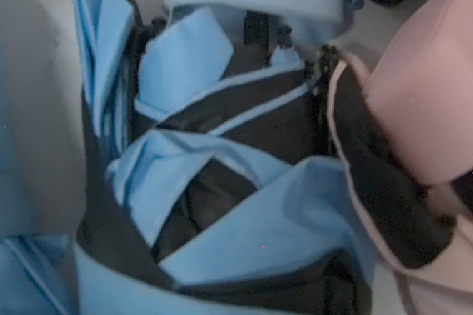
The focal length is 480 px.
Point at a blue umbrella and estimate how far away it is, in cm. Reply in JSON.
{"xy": [225, 255], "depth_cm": 9.0}
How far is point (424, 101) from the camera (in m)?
0.096
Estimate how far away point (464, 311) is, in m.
0.111
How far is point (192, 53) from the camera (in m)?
0.107
